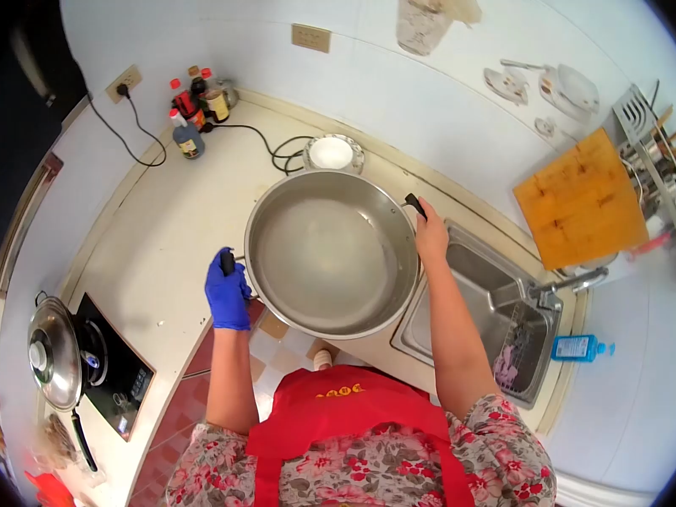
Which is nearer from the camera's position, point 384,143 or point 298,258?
point 298,258

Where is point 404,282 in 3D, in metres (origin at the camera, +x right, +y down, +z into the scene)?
(0.141, 0.060, 0.534)

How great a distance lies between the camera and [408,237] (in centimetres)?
53.9

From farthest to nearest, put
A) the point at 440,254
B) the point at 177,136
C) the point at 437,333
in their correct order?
1. the point at 177,136
2. the point at 440,254
3. the point at 437,333

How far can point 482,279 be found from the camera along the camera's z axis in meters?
1.046

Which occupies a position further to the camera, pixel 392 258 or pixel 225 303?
pixel 392 258

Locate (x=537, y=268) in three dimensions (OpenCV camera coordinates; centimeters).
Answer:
(71.1, 5.1, 72.5)

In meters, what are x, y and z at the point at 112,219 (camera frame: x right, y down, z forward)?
(-0.821, -0.127, 0.676)

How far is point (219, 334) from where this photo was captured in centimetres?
33.3

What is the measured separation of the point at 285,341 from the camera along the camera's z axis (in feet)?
4.284

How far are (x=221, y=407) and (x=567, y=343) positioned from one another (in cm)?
100.6

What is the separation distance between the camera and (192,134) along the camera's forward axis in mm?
687

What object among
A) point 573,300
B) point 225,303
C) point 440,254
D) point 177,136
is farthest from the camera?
point 573,300

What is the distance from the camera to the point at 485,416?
0.706ft

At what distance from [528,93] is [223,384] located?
79.7cm

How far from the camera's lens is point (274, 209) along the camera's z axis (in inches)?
22.29

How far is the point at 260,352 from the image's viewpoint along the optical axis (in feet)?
4.264

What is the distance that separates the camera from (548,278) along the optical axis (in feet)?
2.362

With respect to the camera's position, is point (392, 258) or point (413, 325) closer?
point (392, 258)

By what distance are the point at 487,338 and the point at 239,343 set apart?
0.992 m

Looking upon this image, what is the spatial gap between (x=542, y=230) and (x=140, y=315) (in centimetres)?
113.8

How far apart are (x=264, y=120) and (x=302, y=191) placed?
0.437 metres

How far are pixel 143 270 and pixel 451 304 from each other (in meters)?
0.842
